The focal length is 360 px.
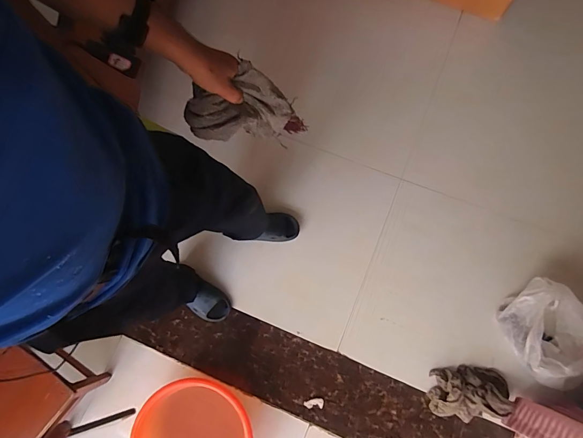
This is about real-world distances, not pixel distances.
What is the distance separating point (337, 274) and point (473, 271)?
526 mm

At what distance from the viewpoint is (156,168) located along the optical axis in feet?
1.891

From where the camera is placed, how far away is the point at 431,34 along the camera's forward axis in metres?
1.746

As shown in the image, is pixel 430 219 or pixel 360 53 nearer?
pixel 430 219

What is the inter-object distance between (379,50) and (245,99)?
1.427 meters

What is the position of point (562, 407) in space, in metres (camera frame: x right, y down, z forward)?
(0.913, 0.633, 1.227)

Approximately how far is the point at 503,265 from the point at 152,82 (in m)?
1.607

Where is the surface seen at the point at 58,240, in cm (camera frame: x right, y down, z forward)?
(-22.0, 2.0, 34.6)

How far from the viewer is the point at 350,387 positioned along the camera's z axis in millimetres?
1358

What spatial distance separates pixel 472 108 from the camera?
1.767m

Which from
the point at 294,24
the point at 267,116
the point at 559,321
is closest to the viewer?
the point at 267,116

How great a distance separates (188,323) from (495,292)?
117.9cm

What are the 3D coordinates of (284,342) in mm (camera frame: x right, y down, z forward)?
(-28, 475, 1408)

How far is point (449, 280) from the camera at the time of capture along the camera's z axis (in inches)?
56.15

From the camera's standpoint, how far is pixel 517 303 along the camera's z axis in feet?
4.303

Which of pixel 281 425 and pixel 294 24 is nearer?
pixel 281 425

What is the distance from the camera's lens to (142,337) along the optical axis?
1440 mm

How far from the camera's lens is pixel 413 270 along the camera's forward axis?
146.2cm

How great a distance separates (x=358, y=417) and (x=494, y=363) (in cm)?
53.6

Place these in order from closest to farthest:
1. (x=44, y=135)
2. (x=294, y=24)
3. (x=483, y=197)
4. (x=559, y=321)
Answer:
1. (x=44, y=135)
2. (x=559, y=321)
3. (x=483, y=197)
4. (x=294, y=24)

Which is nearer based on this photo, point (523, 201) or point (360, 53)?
point (523, 201)

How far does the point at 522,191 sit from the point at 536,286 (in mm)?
482

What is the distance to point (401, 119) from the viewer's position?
183.9 cm
